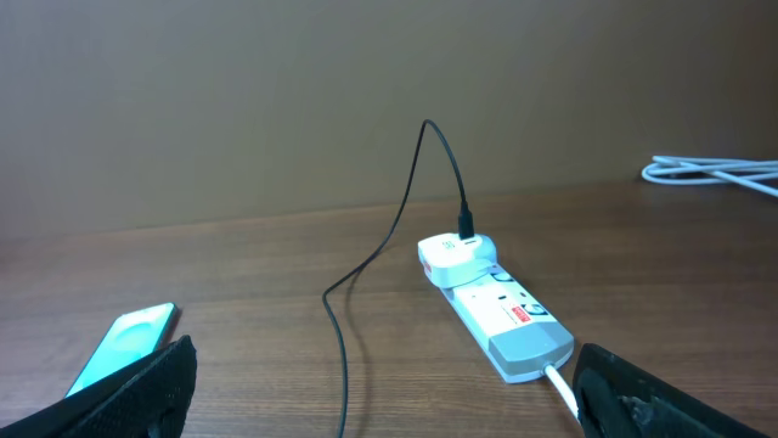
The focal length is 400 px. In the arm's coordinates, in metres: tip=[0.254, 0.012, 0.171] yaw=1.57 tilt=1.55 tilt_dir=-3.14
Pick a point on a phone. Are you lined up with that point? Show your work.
Phone: pixel (134, 338)
Going straight down, the gripper lands: below the picture
Offset right in the picture ≈ -0.289 m
Offset up in the picture ≈ 0.237 m
Picture right, in the arm's axes = (cos(yaw), sin(yaw)) = (cos(1.57), sin(1.57)) = (0.001, 1.000)
Picture up, in the arm's axes = (-sin(yaw), cos(yaw)) = (-1.000, 0.001)
Move = offset right * picture right + offset up * picture up = -0.289 * (0.001, 1.000) + 0.237 * (-1.000, 0.001) = (-0.237, -0.289) m
New position = tip + move = (0.254, 0.012) + (-0.237, -0.289) = (0.017, -0.277) m
Distance to move = sqrt((-0.237)^2 + (-0.289)^2) = 0.374 m
Lined up (within 0.02 m)? 0.374 >= 0.02, so no
